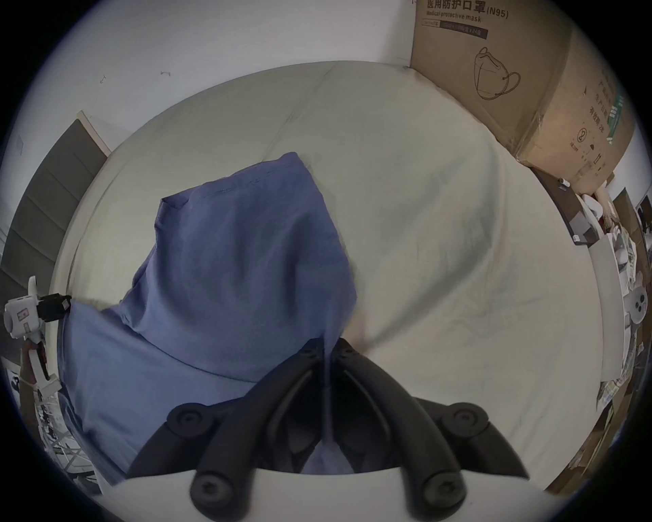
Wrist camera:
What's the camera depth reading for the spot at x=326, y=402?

Looks like 8.0 cm.

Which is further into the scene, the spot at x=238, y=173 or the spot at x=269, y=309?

the spot at x=238, y=173

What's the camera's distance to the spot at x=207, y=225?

15.1 cm or so.

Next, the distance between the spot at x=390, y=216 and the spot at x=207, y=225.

It comes to 15.7 cm.

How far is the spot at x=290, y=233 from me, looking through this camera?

Maybe 13.8 cm.

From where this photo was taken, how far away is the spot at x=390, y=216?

14.2 cm or so.

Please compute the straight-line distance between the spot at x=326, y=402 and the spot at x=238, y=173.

It comes to 20.5 cm.

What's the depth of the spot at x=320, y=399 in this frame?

The depth is 7.8 cm.

